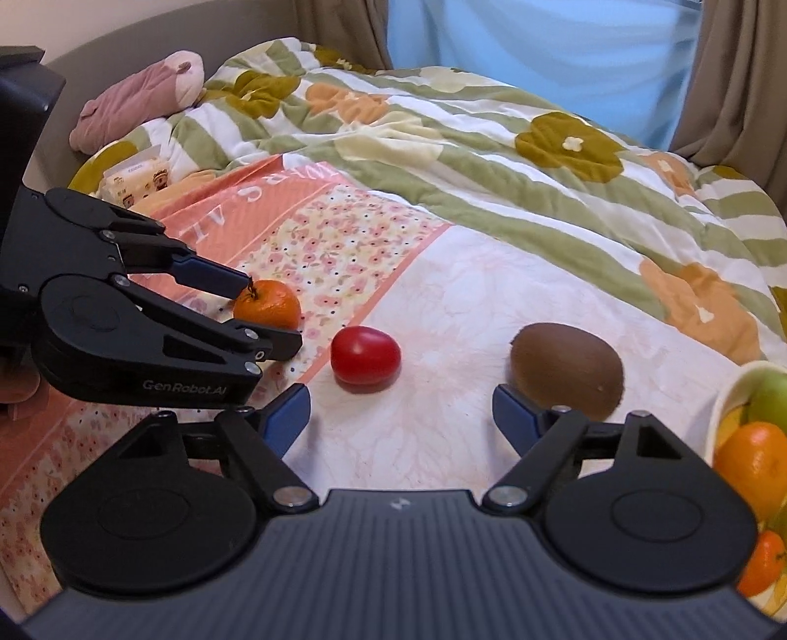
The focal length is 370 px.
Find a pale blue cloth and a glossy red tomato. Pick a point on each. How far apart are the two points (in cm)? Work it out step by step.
Pale blue cloth: at (613, 63), depth ~ 91.0 cm
Glossy red tomato: at (364, 356), depth ~ 18.0 cm
Gap across the image ~ 115.4 cm
Depth gap = 91.0 - 18.0 = 73.0 cm
Straight-line distance = sqrt(gap across the image**2 + depth gap**2) = sqrt(115.4**2 + 73.0**2) = 136.6 cm
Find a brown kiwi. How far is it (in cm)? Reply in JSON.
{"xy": [559, 363], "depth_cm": 16.6}
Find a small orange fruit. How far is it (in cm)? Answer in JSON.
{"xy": [269, 303], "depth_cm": 19.1}
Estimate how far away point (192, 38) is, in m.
0.807
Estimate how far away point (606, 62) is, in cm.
92.1
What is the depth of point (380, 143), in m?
0.719
